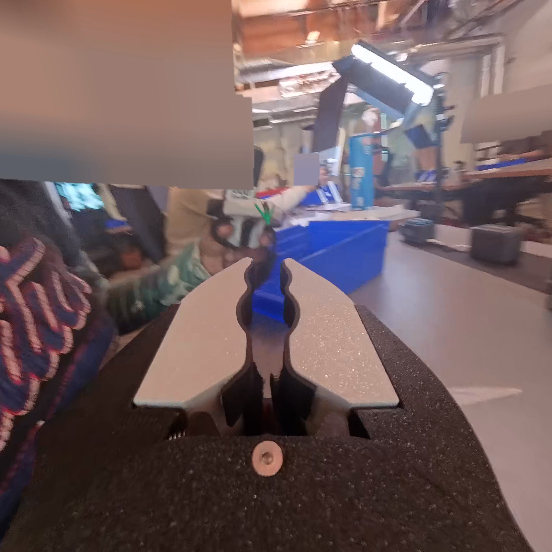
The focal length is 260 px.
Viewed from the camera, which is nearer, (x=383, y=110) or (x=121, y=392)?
(x=121, y=392)

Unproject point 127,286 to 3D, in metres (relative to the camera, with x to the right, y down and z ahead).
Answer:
(-0.223, 0.015, 0.386)

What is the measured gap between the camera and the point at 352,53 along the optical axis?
0.824m

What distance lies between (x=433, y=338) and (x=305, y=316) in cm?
29.6

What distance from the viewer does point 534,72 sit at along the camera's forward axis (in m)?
4.015

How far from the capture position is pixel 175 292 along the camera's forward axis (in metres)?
0.373

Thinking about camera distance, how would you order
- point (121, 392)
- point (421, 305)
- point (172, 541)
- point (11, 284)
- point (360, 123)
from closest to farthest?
point (172, 541) → point (121, 392) → point (11, 284) → point (421, 305) → point (360, 123)

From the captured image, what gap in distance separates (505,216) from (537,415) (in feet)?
8.397

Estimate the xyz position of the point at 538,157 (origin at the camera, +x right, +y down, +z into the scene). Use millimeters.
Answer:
(2305, -1037, 2342)

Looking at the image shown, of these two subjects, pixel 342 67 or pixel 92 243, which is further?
pixel 92 243

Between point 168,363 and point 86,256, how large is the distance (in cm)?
35.9

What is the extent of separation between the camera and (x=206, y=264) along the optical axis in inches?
13.24

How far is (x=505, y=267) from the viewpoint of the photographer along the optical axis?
1.539 ft

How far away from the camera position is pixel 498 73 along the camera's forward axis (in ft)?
14.613

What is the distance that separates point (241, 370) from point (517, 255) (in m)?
0.604

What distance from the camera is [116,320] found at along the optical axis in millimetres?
380

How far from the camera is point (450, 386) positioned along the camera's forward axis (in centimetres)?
24.9

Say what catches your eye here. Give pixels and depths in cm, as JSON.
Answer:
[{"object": "blue bin", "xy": [341, 250], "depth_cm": 41.2}]
